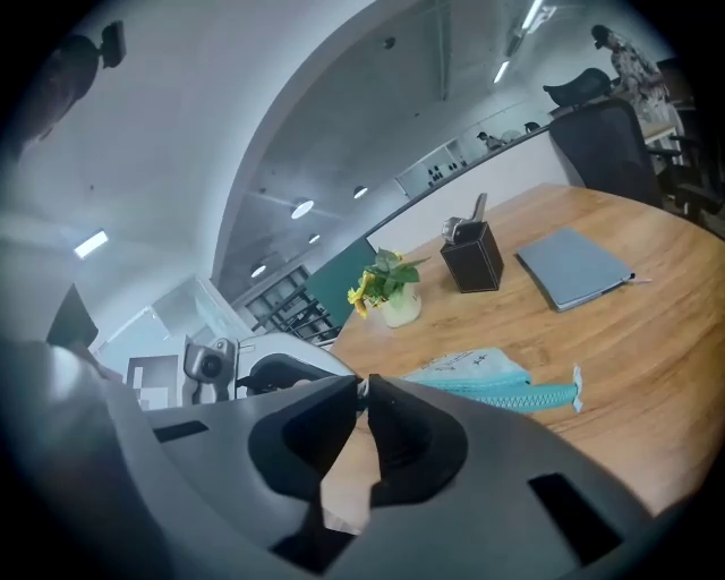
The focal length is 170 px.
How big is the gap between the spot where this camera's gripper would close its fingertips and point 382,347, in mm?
317

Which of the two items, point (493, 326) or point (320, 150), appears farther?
point (320, 150)

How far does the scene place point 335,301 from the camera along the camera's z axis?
1.354 m

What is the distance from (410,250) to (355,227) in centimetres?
437.0

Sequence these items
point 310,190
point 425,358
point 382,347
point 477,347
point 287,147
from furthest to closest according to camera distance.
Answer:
1. point 310,190
2. point 287,147
3. point 382,347
4. point 425,358
5. point 477,347

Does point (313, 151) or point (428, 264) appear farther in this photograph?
point (313, 151)

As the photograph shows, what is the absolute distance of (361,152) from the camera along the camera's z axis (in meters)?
3.515

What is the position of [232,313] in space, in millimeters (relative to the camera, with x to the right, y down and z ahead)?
(-2316, 418, 2576)

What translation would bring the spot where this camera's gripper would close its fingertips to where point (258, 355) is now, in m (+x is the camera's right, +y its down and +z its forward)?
(-0.084, 0.004, 0.022)

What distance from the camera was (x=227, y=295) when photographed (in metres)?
3.468

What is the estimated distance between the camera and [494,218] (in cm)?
55.0

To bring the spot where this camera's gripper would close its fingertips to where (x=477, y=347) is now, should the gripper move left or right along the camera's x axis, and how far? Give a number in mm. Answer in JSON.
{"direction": "right", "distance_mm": 188}

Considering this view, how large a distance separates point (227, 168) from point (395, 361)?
6.453 feet

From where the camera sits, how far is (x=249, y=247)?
375.5cm

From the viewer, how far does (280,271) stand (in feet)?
14.861

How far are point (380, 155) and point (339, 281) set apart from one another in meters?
4.418

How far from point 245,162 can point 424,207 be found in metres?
1.490

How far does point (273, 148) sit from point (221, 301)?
8.938 ft

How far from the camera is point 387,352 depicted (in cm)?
37.4

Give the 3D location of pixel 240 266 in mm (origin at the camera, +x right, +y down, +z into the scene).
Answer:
(-3256, -602, 3933)

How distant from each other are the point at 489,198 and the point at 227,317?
11.878 feet

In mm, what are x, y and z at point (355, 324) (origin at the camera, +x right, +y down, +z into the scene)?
(-33, 129, 620)

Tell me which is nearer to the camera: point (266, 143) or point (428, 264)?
point (428, 264)

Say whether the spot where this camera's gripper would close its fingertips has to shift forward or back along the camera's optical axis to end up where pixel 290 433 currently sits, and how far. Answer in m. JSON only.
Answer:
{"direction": "back", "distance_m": 0.054}

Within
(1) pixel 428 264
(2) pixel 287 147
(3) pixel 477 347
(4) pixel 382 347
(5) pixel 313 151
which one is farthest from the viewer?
(5) pixel 313 151

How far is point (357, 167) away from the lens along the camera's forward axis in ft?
12.843

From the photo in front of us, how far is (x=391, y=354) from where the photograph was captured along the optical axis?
363 millimetres
